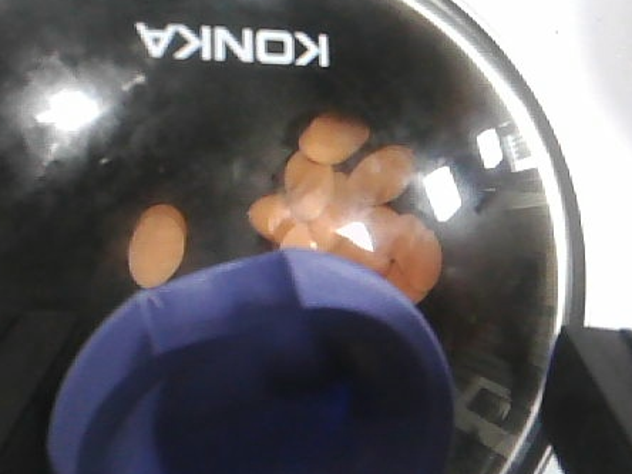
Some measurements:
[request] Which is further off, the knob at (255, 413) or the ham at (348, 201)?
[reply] ham
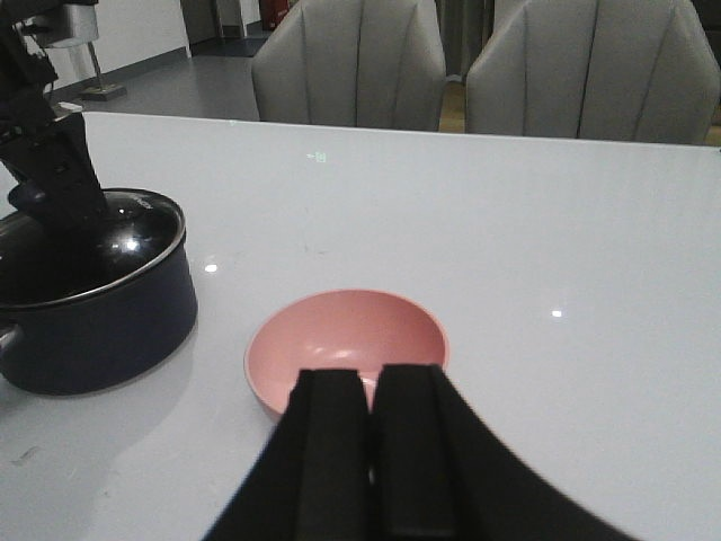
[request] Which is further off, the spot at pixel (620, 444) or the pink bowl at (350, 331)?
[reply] pink bowl at (350, 331)
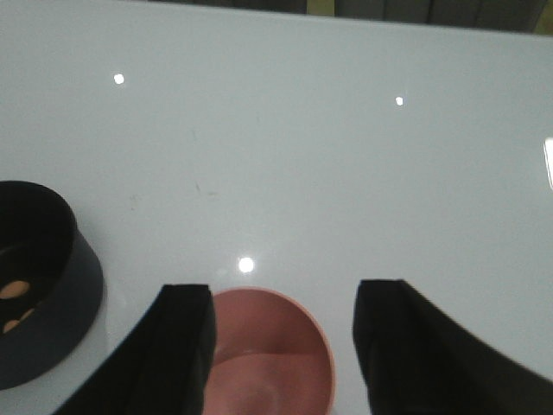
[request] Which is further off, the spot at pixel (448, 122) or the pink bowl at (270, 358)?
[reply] spot at pixel (448, 122)
